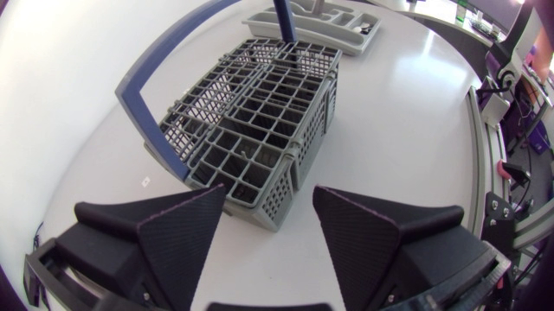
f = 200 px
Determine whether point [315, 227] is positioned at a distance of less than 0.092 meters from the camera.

Nope.

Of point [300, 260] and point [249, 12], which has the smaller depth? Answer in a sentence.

Point [300, 260] sits closer.

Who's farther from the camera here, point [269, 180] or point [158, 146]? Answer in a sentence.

I'd go with point [269, 180].

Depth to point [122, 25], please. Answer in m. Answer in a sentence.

Point [122, 25] sits about 0.399 meters away.

